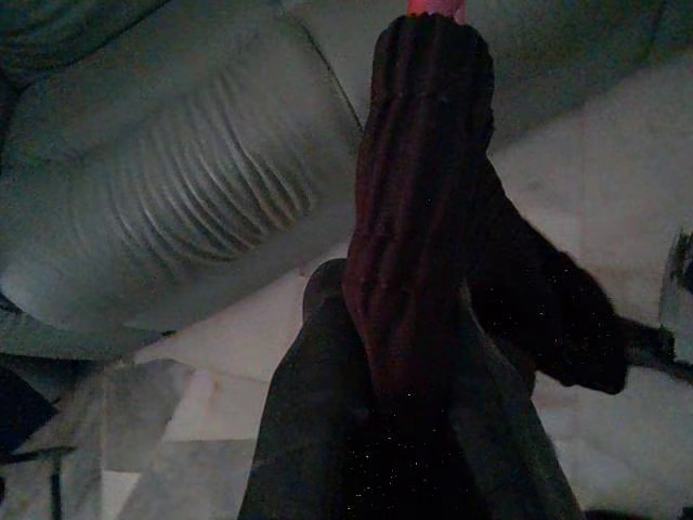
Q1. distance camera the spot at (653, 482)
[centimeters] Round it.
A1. 62 cm

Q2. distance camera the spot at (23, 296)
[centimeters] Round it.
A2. 61 cm

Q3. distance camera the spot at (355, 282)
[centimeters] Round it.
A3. 6 cm

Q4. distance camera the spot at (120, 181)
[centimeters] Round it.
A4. 58 cm

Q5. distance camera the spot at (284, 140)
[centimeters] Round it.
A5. 55 cm

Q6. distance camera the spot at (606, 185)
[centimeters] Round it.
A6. 81 cm

